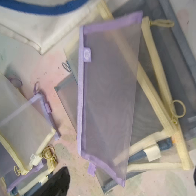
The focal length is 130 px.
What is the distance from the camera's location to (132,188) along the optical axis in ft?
0.730

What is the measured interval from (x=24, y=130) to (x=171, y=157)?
0.338 meters

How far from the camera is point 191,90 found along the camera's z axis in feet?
0.545

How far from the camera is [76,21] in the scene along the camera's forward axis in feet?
0.966

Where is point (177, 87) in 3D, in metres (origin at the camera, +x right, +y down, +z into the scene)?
(0.126, -0.016, 0.176)

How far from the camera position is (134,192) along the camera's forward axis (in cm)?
22.0

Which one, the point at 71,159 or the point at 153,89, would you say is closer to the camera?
the point at 153,89

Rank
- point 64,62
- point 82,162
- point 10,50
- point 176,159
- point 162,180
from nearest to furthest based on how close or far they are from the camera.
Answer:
point 176,159
point 162,180
point 82,162
point 64,62
point 10,50

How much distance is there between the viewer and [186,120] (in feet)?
0.556

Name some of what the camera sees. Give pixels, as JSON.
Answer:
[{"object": "purple-trimmed pouch", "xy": [108, 99]}]

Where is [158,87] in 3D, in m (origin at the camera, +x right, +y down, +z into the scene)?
(0.091, -0.014, 0.173)

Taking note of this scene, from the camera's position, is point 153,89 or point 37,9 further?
point 37,9

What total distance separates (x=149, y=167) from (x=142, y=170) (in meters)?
0.017

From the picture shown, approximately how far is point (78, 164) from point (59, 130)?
85 mm

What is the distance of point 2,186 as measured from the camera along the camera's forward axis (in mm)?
423

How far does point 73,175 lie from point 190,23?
358mm

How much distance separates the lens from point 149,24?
180 millimetres

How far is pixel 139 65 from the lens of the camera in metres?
0.182
